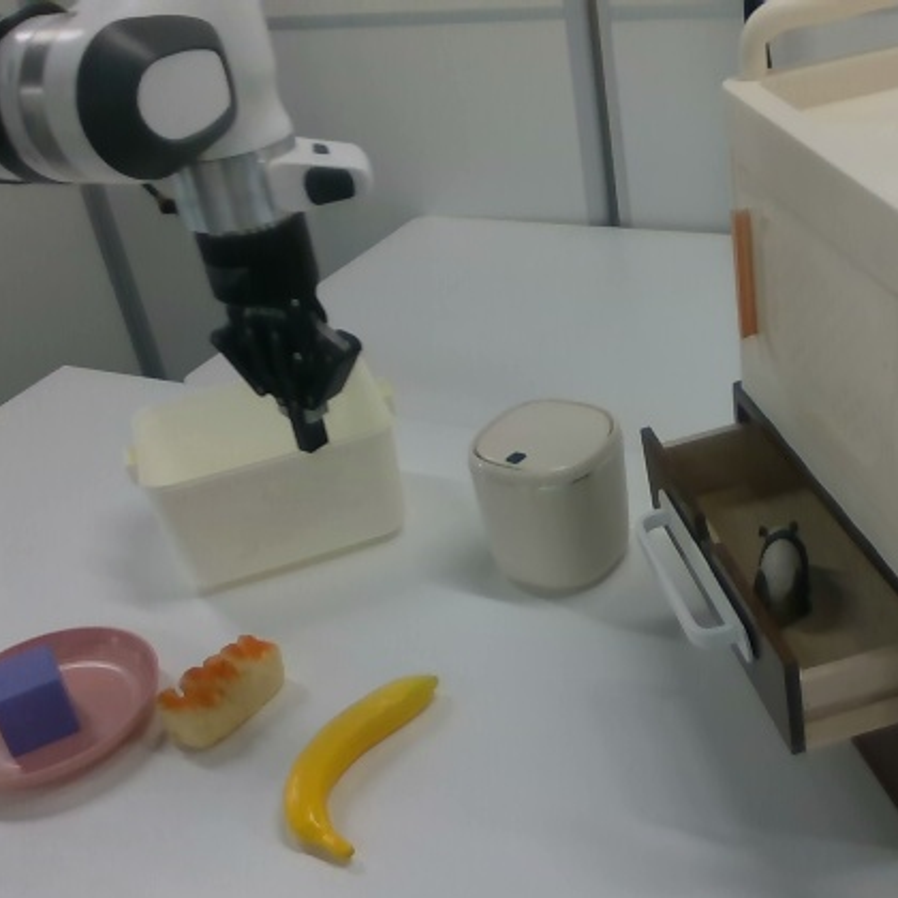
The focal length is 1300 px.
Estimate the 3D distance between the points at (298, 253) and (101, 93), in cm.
18.7
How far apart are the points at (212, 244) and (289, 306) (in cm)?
6.4
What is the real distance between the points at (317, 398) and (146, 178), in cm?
21.1
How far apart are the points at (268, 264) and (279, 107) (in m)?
0.100
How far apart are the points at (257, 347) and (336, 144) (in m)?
0.152
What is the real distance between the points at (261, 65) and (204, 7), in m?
0.052
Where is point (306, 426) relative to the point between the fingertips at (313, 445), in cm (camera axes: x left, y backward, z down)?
0.1, 2.0, -1.3
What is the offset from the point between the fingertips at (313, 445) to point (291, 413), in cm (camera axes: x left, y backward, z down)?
1.1, 2.3, -2.2
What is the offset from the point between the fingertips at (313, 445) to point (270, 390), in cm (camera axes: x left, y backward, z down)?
2.6, 2.7, -3.9
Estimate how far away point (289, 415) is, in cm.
95.2
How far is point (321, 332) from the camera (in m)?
0.895
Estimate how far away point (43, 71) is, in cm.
71.9
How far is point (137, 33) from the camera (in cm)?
72.7
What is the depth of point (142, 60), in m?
0.720
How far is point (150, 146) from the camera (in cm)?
73.8
